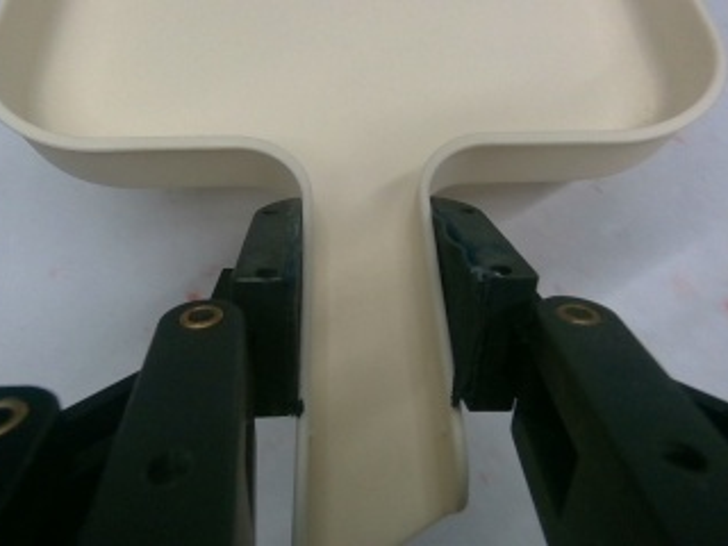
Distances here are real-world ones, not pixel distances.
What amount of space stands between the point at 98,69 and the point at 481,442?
0.463ft

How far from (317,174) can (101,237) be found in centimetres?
9.0

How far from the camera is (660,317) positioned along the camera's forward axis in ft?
0.47

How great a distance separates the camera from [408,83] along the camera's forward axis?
0.413 feet

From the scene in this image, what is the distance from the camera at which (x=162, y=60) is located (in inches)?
4.97

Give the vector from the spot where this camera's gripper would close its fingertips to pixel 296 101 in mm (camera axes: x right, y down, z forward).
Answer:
(-16, -38, 14)

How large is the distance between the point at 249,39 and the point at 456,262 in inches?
3.56

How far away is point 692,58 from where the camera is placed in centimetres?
11.3

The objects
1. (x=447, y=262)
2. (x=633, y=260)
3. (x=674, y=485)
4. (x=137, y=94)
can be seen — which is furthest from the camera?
(x=633, y=260)

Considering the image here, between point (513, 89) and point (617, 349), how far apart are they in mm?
82

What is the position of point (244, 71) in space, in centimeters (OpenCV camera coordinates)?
(-3.1, -5.2, 12.5)

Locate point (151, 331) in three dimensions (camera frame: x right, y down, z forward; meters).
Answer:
(-0.066, 0.018, 0.149)

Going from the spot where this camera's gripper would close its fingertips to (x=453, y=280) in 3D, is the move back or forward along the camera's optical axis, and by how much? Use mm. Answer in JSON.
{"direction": "back", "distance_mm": 25}

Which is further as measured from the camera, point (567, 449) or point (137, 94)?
point (137, 94)

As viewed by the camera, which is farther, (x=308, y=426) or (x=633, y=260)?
(x=633, y=260)

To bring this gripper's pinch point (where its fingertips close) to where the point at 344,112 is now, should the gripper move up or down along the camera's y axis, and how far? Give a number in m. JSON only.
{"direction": "up", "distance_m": 0.035}

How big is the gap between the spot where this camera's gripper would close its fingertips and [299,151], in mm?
29

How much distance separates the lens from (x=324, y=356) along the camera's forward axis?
0.10m

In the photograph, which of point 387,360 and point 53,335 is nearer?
point 387,360

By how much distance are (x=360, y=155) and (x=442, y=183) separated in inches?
0.83

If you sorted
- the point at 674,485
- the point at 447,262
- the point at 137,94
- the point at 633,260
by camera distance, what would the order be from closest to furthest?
the point at 674,485 < the point at 447,262 < the point at 137,94 < the point at 633,260

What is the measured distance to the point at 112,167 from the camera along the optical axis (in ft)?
0.32

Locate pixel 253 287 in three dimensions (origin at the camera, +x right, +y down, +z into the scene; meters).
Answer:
(-0.016, 0.002, 0.072)

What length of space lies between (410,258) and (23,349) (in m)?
0.13

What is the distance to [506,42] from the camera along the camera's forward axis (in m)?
0.13

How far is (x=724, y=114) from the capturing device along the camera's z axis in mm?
158

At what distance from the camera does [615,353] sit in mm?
64
